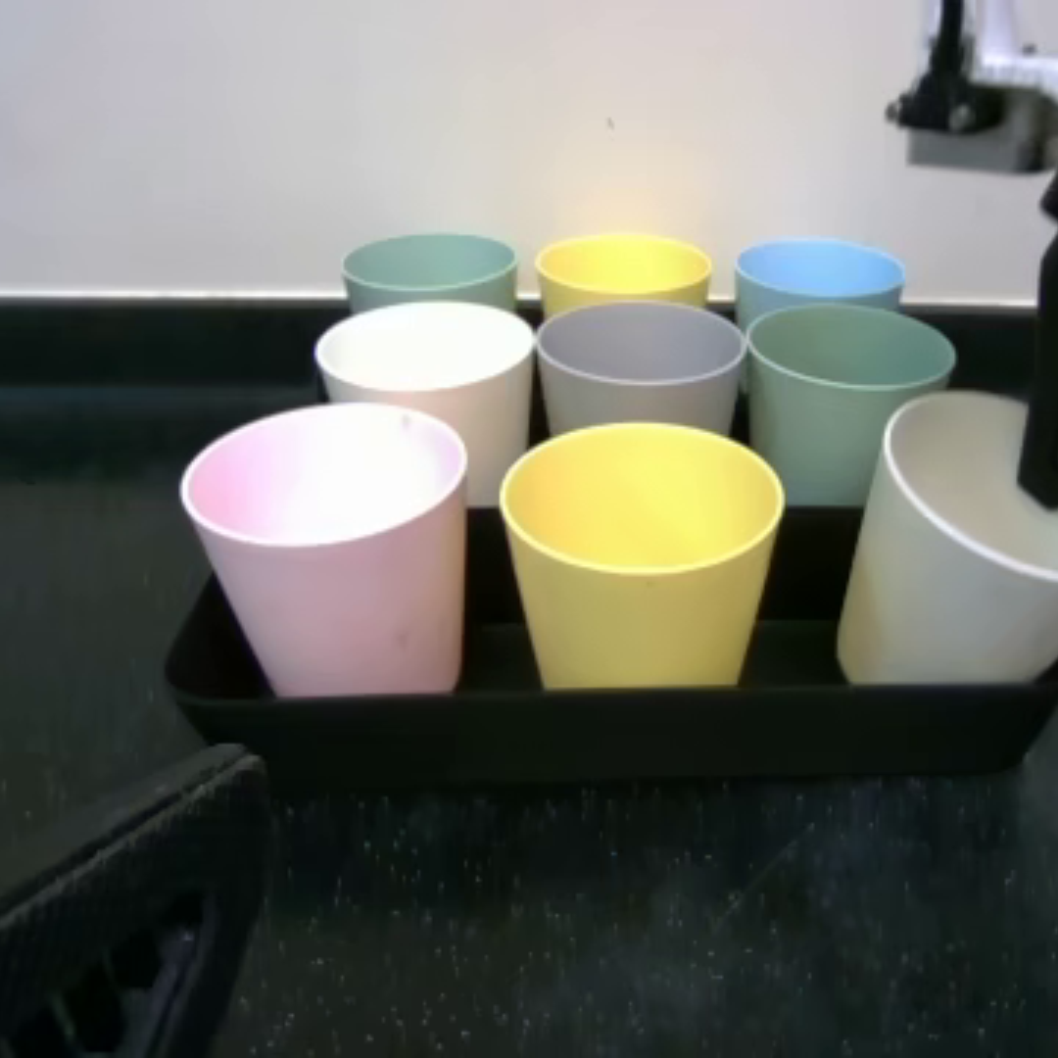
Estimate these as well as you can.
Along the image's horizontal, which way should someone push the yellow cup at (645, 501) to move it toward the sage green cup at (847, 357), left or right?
right
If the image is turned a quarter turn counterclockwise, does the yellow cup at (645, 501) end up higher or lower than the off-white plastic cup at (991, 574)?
lower
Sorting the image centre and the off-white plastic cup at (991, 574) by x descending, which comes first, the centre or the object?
the object
